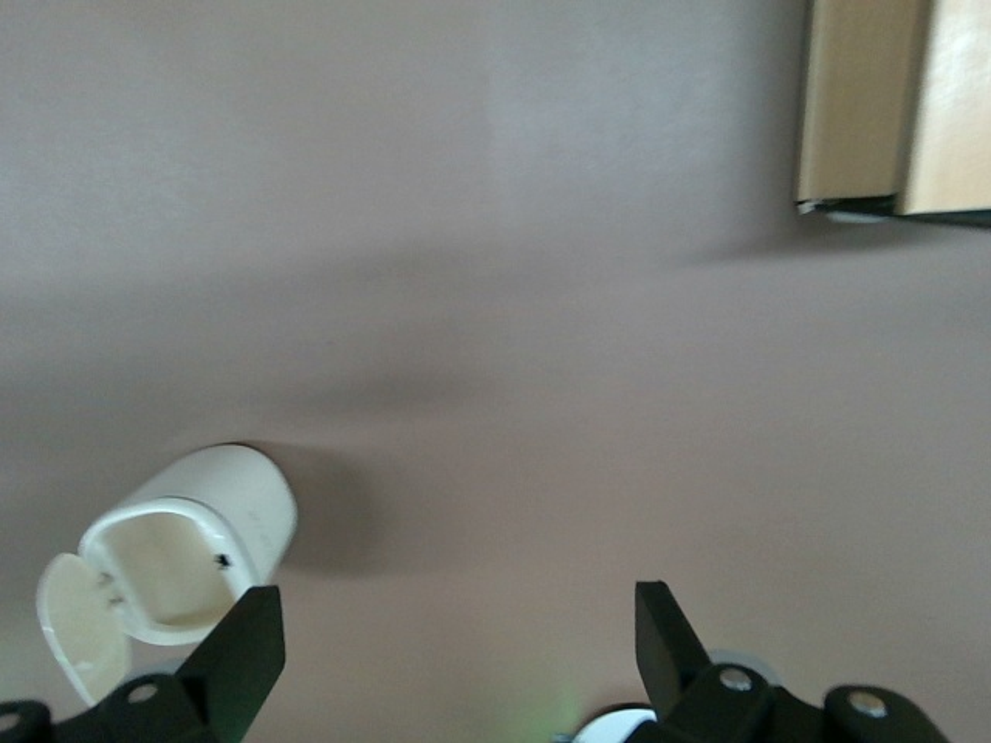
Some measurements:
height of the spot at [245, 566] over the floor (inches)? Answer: Relative to the floor, the height of the spot at [245, 566] is 5.0 inches.
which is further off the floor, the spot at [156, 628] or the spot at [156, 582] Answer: Of the spot at [156, 628] and the spot at [156, 582], the spot at [156, 628] is higher.
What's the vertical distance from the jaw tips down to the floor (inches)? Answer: The fingertips are 15.8 inches off the floor.
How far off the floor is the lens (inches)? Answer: The lens's height over the floor is 21.0 inches.
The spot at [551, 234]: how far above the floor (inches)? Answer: The spot at [551, 234] is 0.0 inches above the floor.
